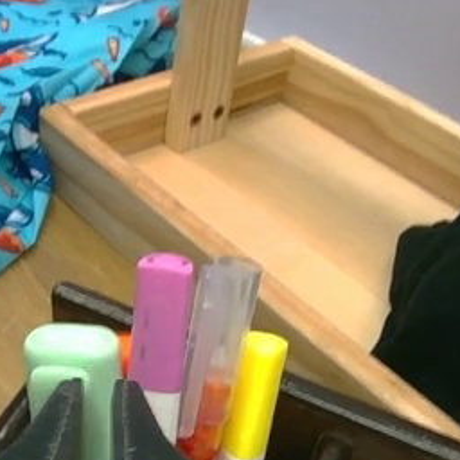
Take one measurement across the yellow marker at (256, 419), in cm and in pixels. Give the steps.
True size ~ 1.1 cm
Opposite edges: (230, 413), (272, 424)
Apparent size = sqrt((272 - 230)**2 + (424 - 413)**2) = 43 px
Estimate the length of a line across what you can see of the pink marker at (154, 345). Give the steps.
True size ~ 1.2 cm
Opposite edges: (132, 343), (185, 348)
Apparent size = sqrt((185 - 132)**2 + (348 - 343)**2) = 53 px
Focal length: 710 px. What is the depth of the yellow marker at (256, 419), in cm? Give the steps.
Distance = focal length * true size / apparent size = 710 * 1.1 / 43 = 18.2 cm
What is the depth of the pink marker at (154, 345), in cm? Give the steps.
Distance = focal length * true size / apparent size = 710 * 1.2 / 53 = 16.1 cm
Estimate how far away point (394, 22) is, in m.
0.562
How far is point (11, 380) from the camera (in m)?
0.358
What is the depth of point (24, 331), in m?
0.382
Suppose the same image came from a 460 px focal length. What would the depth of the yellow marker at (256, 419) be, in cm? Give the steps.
Distance = focal length * true size / apparent size = 460 * 1.1 / 43 = 11.8 cm
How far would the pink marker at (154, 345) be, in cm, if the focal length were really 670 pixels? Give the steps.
Distance = focal length * true size / apparent size = 670 * 1.2 / 53 = 15.2 cm
